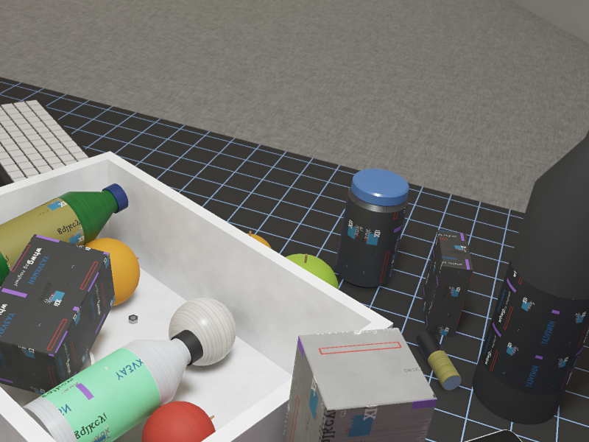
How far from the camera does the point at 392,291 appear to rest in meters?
0.926

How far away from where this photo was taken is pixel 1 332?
637mm

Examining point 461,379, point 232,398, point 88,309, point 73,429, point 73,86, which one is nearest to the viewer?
point 73,429

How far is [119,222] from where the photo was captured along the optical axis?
2.953ft

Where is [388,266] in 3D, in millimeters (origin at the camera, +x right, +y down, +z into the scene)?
(110, 53, 912)

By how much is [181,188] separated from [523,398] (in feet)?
1.784

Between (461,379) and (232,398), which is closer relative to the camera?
(232,398)

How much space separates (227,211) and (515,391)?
455mm

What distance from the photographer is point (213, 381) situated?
2.494 ft

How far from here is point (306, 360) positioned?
0.522 metres

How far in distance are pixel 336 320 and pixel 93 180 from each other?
33.8cm

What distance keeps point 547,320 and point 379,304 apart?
0.241 meters

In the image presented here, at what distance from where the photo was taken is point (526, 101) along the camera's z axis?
329.6 centimetres

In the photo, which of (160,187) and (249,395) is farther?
(160,187)

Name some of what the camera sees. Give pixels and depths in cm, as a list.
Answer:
- battery (438,360): 80.0 cm

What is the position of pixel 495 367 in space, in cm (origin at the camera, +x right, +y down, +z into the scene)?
(19.5, 14.1, 75.2)

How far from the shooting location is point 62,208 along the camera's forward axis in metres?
0.783

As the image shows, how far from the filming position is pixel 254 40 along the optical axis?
139.70 inches
